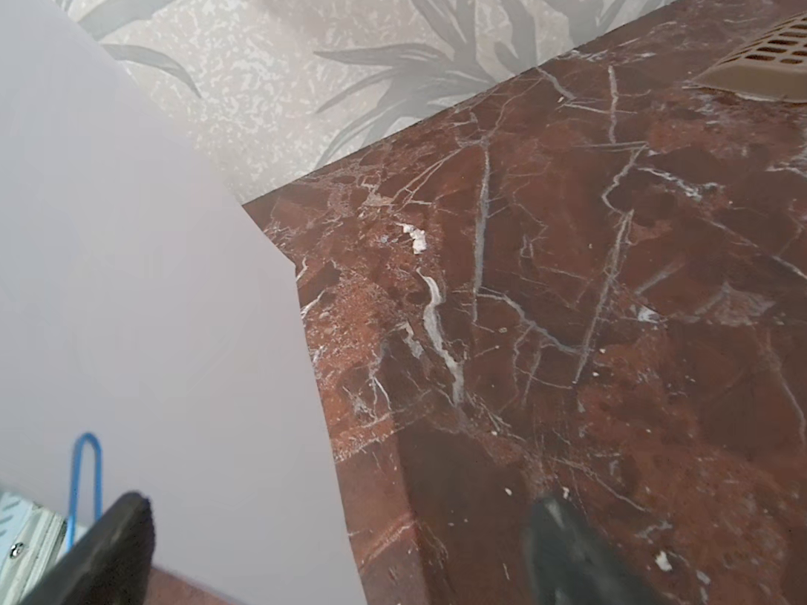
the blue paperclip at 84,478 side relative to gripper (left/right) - Left.
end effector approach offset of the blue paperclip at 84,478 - 0.9cm.
